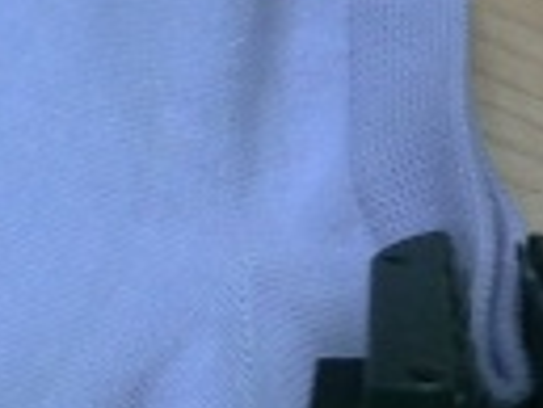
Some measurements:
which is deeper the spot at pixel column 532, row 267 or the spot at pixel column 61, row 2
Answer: spot at pixel column 61, row 2
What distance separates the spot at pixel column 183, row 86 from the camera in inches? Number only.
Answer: 5.0
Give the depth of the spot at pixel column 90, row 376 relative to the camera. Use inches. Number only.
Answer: 3.7
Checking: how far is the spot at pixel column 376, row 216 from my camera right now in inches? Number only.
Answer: 3.9
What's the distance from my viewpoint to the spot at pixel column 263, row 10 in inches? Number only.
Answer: 5.2
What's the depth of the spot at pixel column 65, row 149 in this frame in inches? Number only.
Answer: 5.1
